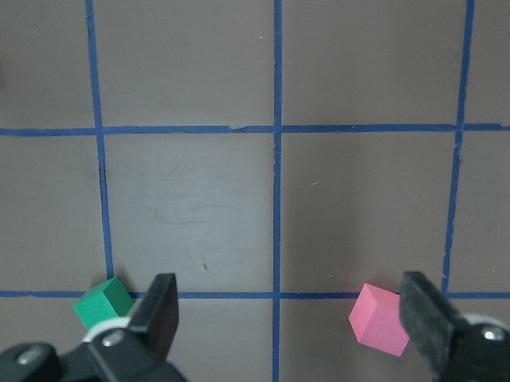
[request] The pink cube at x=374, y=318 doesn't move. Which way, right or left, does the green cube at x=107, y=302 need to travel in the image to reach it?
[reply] Right.
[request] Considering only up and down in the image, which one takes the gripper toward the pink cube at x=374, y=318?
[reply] Down.
